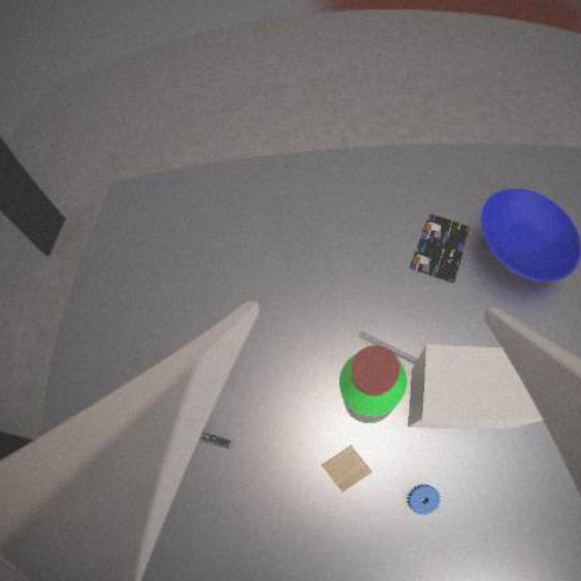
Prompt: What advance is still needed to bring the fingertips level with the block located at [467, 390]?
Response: 7.8 cm

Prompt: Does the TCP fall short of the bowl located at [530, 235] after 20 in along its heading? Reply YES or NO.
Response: NO

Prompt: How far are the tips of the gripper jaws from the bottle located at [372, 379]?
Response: 8.4 cm

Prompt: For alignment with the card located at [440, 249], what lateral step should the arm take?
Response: 9.4 cm right

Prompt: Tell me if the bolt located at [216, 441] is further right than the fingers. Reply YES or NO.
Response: NO

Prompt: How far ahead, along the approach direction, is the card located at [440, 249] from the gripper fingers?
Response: 25.9 cm

